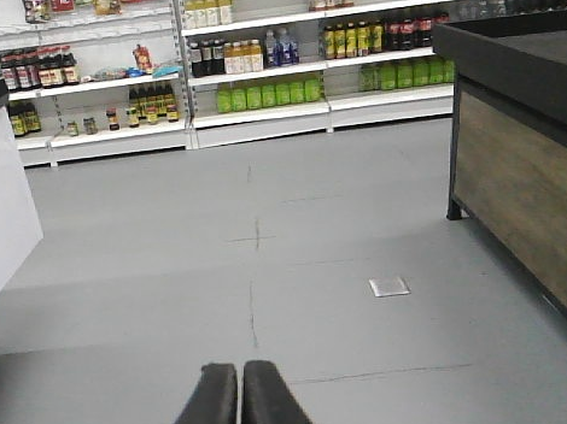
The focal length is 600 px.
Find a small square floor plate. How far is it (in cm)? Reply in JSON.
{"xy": [391, 286], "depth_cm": 202.3}
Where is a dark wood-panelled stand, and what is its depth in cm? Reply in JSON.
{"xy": [536, 175], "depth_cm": 164.8}
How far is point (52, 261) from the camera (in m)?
2.563
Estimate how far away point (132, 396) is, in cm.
165.3
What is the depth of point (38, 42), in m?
4.042
